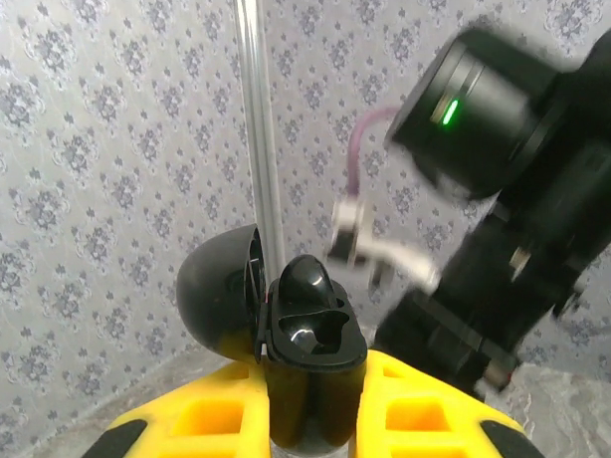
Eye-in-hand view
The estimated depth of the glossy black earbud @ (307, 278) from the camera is 0.09 m.
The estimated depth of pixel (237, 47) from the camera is 0.77 m.
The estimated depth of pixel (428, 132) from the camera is 0.18 m.
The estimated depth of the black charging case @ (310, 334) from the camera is 0.09 m.
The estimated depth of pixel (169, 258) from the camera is 0.68 m.
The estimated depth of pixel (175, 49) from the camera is 0.65 m.
